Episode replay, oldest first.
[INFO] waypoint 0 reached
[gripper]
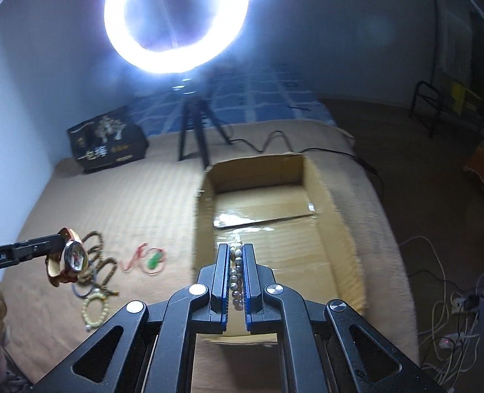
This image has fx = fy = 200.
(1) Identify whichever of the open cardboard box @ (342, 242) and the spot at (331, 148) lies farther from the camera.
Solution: the spot at (331, 148)
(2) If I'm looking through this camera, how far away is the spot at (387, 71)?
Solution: approx. 44.9 inches
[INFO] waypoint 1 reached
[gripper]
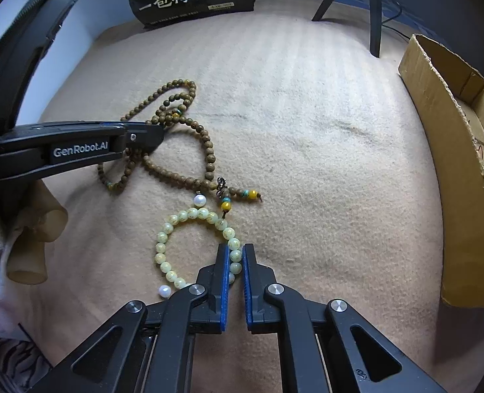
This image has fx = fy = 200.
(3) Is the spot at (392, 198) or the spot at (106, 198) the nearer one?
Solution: the spot at (392, 198)
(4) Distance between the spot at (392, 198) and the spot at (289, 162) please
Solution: approx. 3.3 inches
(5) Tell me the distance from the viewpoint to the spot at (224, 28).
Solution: approx. 9.0 inches
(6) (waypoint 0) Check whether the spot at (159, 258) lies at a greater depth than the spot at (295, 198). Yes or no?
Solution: no
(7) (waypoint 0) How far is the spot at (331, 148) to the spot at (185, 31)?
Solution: approx. 15.2 inches
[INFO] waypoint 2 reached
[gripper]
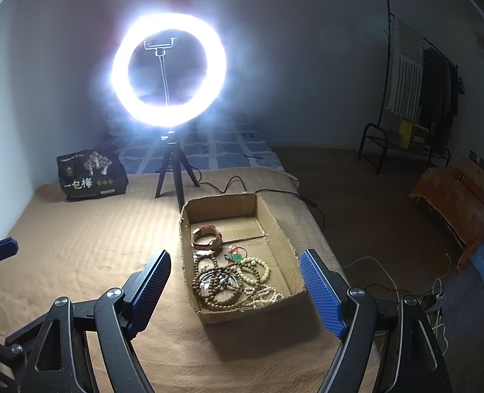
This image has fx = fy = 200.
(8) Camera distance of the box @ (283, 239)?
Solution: approx. 14.1 inches
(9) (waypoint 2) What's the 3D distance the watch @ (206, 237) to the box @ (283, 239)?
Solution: approx. 6.2 inches
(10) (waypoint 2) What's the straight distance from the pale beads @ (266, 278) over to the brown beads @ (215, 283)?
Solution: approx. 3.4 inches
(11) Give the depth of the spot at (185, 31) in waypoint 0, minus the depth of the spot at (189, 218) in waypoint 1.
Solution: 3.9 inches
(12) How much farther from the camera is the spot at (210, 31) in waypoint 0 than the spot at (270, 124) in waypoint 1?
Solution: 3.2 inches
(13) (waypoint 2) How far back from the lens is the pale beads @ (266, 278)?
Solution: approx. 13.1 inches
